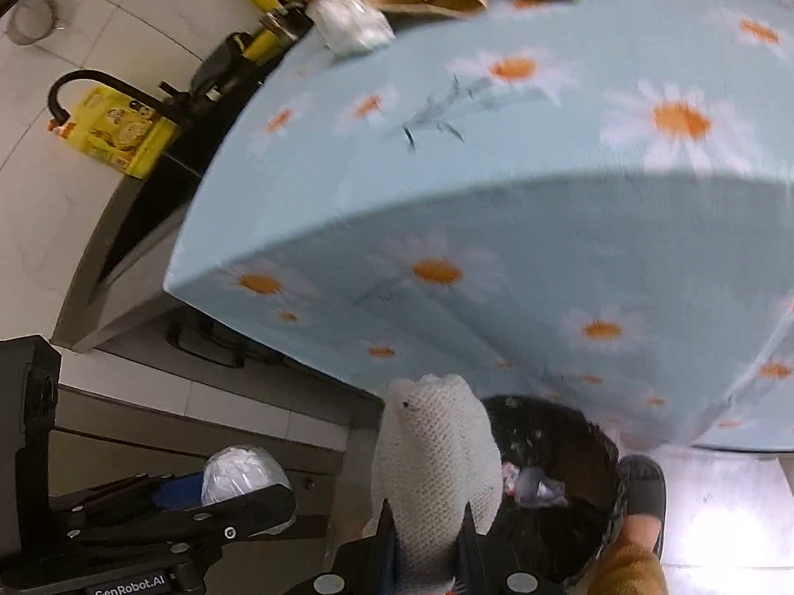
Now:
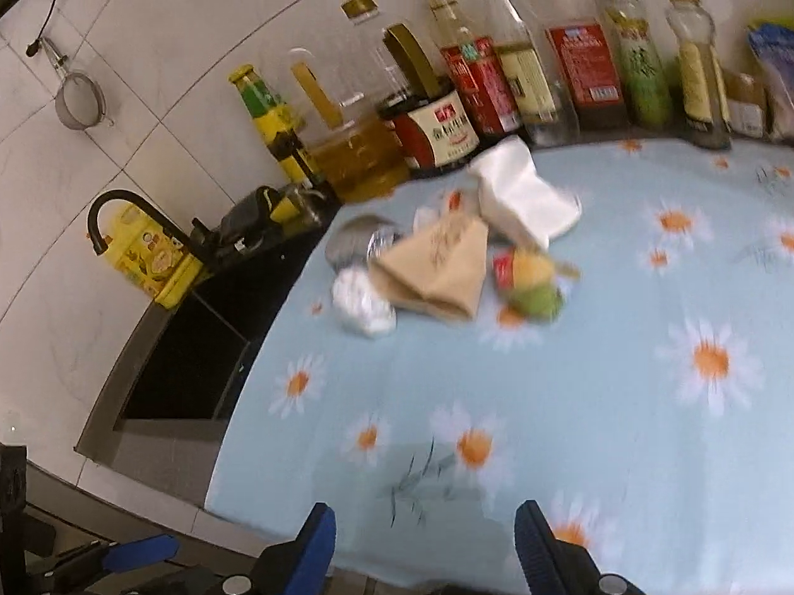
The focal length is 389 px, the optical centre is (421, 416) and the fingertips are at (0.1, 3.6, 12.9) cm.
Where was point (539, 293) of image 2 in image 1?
out of view
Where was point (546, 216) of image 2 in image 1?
out of view
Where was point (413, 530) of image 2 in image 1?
[446, 148]
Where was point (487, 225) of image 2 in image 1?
out of view
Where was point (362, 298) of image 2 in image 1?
[353, 7]
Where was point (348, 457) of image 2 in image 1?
[343, 133]
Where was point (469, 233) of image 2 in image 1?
out of view
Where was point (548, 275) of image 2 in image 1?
out of view
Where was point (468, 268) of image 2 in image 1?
out of view
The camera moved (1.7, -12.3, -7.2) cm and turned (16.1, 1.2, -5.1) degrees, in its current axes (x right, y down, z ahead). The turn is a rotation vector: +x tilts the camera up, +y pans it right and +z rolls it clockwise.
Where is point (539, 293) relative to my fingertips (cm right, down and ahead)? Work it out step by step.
Match in image 1: out of view, so can't triangulate
Depth ≈ 22.4 cm
Right of the camera ≈ 7.3 cm
Down from the camera ≈ -7.6 cm
Offset = (right, down, depth) − fingertips = (7.3, -7.6, 22.4) − (0.1, 3.6, 12.9) = (7.2, -11.2, 9.5) cm
Would closing now pinch that exact spot? no
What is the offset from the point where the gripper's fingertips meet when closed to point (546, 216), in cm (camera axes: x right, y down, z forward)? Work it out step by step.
Match in image 1: out of view, so can't triangulate
Depth ≈ 24.6 cm
Right of the camera ≈ 9.2 cm
Down from the camera ≈ -14.6 cm
Offset = (right, down, depth) − fingertips = (9.2, -14.6, 24.6) − (0.1, 3.6, 12.9) = (9.1, -18.2, 11.7) cm
Would closing now pinch that exact spot? no
